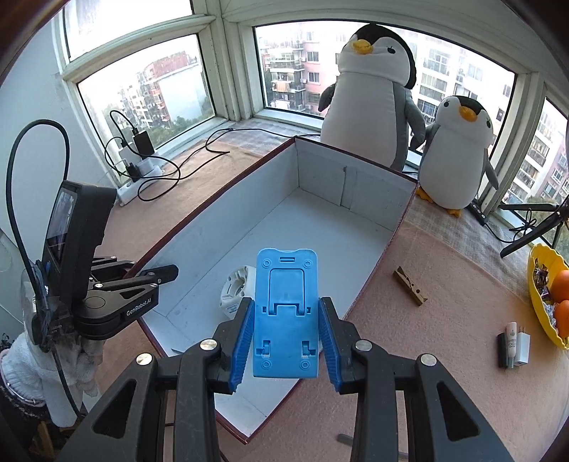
| distant one of the wooden clothespin near [411, 286], the blue plastic phone stand near [286, 284] | the wooden clothespin |
| d(the spot at [312, 384], the wooden clothespin near [411, 286]) | 16.8cm |
| range delta the spot at [302, 63] minus the box near [320, 226] | 9.6cm |
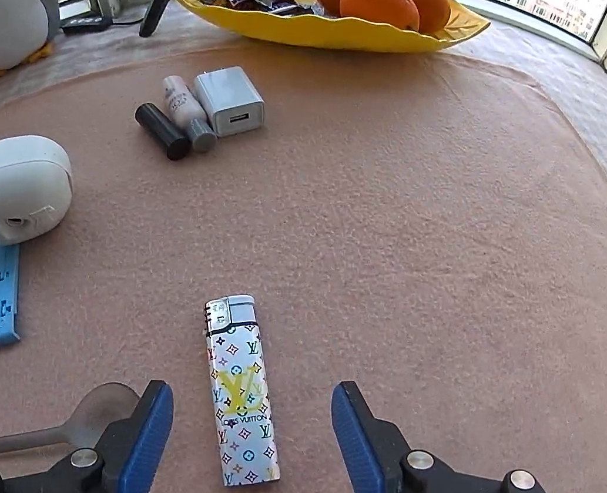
| distant one of the patterned lighter near [242, 389], the spot at [57, 154] | the spot at [57, 154] |
| d(the spot at [4, 426], the black tube near [163, 131]) | 19.0cm |
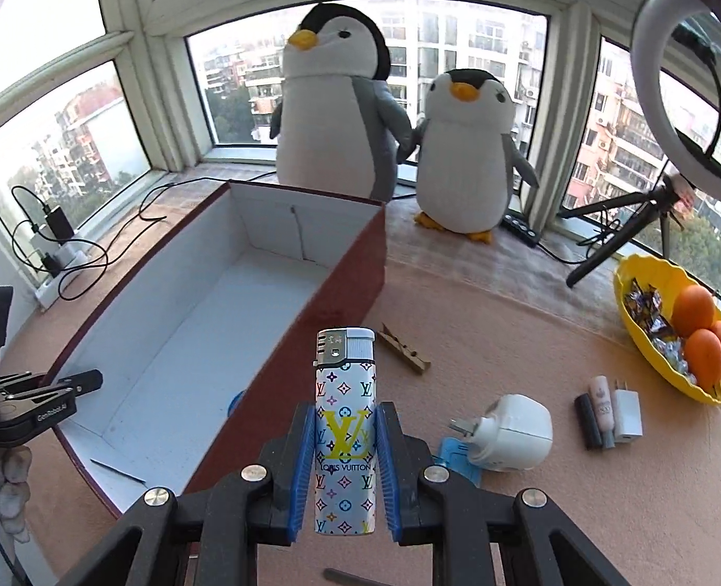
| distant one of the spot at [313, 65], the open box near [343, 258] | the spot at [313, 65] |
| d(the blue holder near [453, 457], the white plug adapter near [508, 434]) | 5.7cm |
